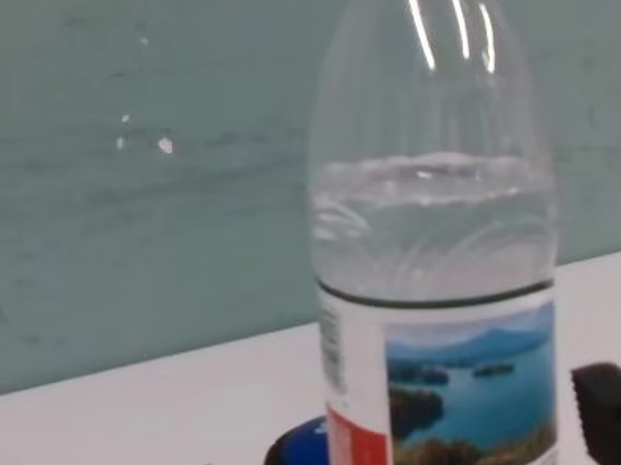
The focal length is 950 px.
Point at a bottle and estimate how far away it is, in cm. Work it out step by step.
Location: (433, 176)
Edge pixels: (312, 223), (555, 213)
Apparent size = sqrt((555 - 312)**2 + (223 - 213)**2) = 243 px
True size ~ 6.0 cm
Distance from the camera = focal length * true size / apparent size = 950 * 6.0 / 243 = 23.5 cm
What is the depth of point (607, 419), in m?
0.19
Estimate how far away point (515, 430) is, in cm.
23.6
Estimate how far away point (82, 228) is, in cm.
52.4
